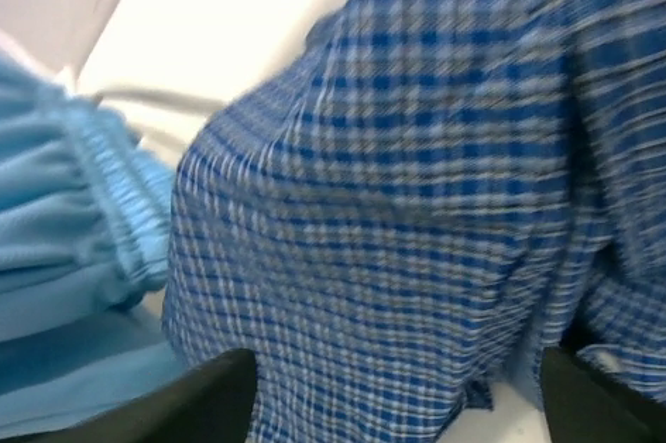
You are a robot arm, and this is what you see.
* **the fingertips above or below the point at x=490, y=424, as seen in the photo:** above
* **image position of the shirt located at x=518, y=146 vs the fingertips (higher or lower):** higher
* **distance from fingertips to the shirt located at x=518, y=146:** 0.07 m
